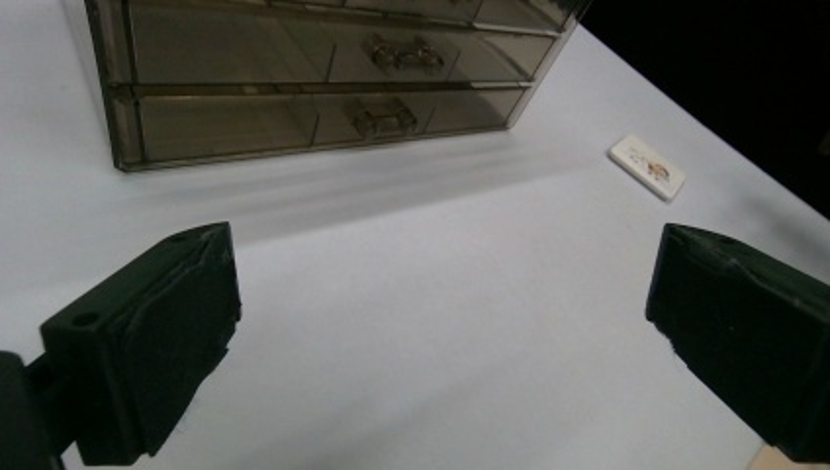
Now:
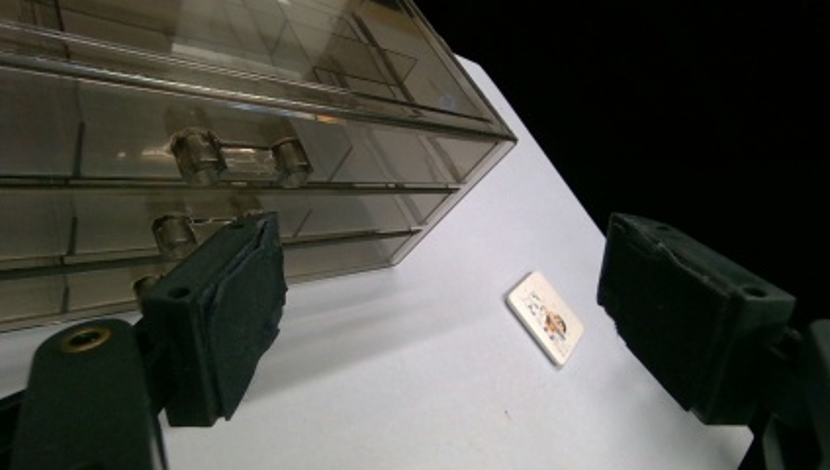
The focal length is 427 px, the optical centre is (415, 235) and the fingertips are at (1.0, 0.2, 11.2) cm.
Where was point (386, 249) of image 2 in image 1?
[504, 109]
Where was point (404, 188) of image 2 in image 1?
[518, 34]
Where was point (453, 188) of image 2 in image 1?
[554, 36]
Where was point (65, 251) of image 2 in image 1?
[322, 79]
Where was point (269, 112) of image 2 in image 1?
out of view
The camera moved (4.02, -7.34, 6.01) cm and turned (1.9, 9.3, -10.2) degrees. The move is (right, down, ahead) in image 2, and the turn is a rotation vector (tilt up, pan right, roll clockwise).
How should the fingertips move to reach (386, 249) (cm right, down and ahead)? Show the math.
Match in image 1: (504, 109)
Lens distortion: small
Corrected for the turn = (504, 109) rotated by (-1.9, -9.3, 10.2) degrees = (452, 138)
Parallax in y = 138 - 249 = -111 px
Pixels from centre = 138 - 235 = -97 px
Depth = (focal length * move down - pixels from centre * move ahead) / parallax = (427 * (-7.34) - (-97) * 6.01) / (-111) = (-3134.18 - (-582.97)) / (-111) = -2551.21 / (-111) = 23.0 cm
Right of the camera = (x - centre x) * depth / focal length = (386 - 415) * 23.0 / 427 = -1.6 cm
Down from the camera = (y - centre y) * depth / focal length = (249 - 235) * 23.0 / 427 = 0.8 cm
From the fingertips = (right, down, depth) - fingertips = (-1.6, 0.8, 23.0) - (1.0, 0.2, 11.2) = (-2.6, 0.6, 11.8) cm
Between the fingers? no
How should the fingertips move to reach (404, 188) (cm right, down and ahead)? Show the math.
Match in image 1: (518, 34)
Lens distortion: small
Corrected for the turn = (518, 34) rotated by (-1.9, -9.3, 10.2) degrees = (477, 71)
Parallax in y = 71 - 188 = -117 px
Pixels from centre = 71 - 235 = -164 px
Depth = (focal length * move down - pixels from centre * move ahead) / parallax = (427 * (-7.34) - (-164) * 6.01) / (-117) = (-3134.18 - (-985.64)) / (-117) = -2148.54 / (-117) = 18.4 cm
Right of the camera = (x - centre x) * depth / focal length = (404 - 415) * 18.4 / 427 = -0.5 cm
Down from the camera = (y - centre y) * depth / focal length = (188 - 235) * 18.4 / 427 = -2.0 cm
From the fingertips = (right, down, depth) - fingertips = (-0.5, -2.0, 18.4) - (1.0, 0.2, 11.2) = (-1.5, -2.2, 7.2) cm
Between the fingers? no
